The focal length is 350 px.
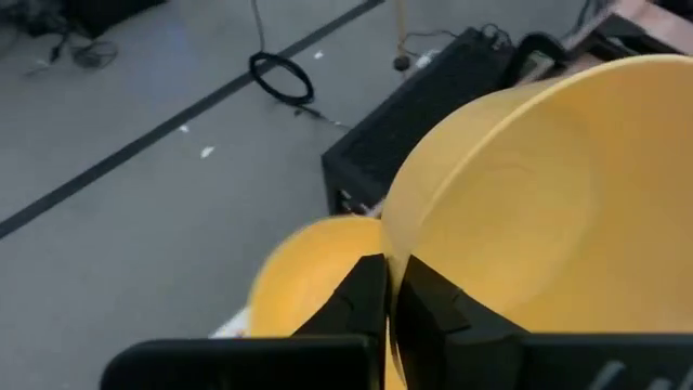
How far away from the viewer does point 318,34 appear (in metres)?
1.759

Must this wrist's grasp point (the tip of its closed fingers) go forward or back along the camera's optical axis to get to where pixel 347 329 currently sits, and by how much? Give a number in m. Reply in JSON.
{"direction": "back", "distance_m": 0.050}

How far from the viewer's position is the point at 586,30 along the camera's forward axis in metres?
0.533

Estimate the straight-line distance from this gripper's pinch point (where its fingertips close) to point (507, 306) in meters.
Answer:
0.077

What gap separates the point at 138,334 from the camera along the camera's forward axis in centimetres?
114.4

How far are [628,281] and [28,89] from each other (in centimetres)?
223.7

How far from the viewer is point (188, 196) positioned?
136.4cm

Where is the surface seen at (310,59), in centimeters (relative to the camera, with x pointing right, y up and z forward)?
(-18.8, 67.2, 168.1)

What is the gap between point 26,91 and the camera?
1.605 meters

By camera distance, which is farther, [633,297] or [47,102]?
[47,102]

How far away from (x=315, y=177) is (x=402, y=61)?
605mm

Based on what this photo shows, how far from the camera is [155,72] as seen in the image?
5.416ft

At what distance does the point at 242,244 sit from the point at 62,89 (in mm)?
1200

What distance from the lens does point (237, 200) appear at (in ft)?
4.458

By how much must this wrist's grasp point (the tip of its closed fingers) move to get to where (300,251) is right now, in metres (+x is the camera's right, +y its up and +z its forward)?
(-0.038, -0.011, 0.089)

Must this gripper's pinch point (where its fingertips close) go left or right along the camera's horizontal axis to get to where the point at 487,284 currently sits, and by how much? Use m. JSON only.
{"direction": "right", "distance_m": 0.049}

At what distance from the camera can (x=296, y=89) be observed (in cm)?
157.7

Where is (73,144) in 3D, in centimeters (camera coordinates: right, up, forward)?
(-117.4, 23.0, 147.2)

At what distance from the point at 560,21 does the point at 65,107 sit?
241.2 cm

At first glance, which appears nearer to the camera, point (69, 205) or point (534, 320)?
point (534, 320)

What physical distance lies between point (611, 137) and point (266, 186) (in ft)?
4.363

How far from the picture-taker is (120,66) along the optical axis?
167.0cm

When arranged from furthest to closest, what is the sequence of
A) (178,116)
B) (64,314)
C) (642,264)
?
(178,116), (64,314), (642,264)

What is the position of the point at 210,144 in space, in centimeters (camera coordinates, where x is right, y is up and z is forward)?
(-58.4, 22.8, 147.1)

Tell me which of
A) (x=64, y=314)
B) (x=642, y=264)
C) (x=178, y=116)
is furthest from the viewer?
(x=178, y=116)

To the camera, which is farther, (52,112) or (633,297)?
(52,112)

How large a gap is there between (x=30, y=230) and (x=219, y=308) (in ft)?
2.640
